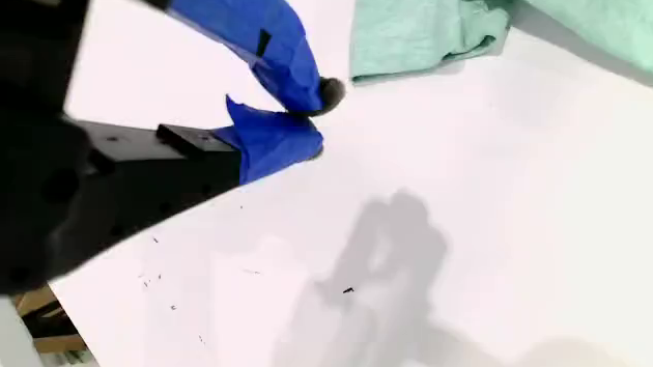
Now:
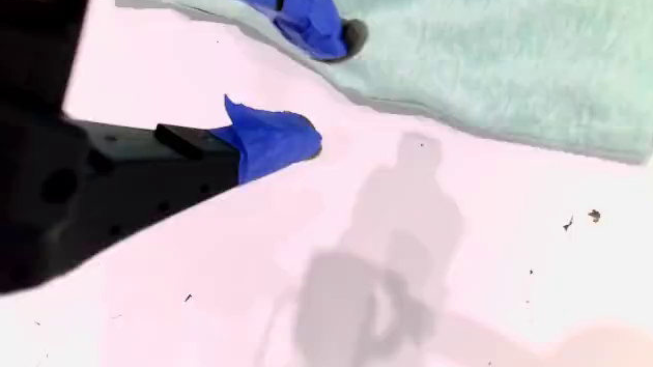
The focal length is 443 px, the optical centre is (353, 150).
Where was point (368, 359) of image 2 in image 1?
out of view
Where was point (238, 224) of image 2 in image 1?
[474, 229]
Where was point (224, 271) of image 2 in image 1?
[442, 279]
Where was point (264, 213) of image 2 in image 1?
[520, 229]
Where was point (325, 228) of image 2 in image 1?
[630, 288]
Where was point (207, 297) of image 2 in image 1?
[412, 299]
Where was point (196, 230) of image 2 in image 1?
[407, 214]
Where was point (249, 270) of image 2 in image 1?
[481, 292]
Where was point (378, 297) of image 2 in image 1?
out of view
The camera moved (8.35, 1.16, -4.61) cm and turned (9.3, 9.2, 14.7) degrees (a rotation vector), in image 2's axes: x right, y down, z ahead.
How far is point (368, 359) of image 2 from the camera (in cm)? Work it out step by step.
In image 1: out of view, so can't triangulate
Estimated depth ≈ 16.5 cm
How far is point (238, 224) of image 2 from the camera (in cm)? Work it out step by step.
In image 1: (474, 229)
Lens distortion: too large to triangulate
Estimated depth ≈ 21.3 cm
